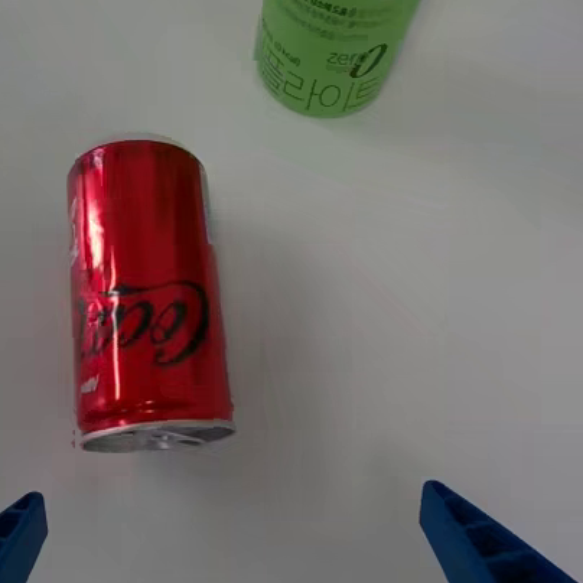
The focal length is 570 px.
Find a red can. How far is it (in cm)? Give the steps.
Position in the image: (149, 339)
Edge pixels: (73, 299), (217, 288)
Apparent span = √((217 − 73)² + (299 − 288)²) = 144 px
Actual span ≈ 4.8 cm
Distance from the camera = focal length × actual span ÷ apparent span = 570 × 4.8 ÷ 144 = 19.0 cm
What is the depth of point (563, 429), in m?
0.229
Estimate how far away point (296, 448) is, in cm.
21.9
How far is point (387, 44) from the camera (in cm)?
22.6
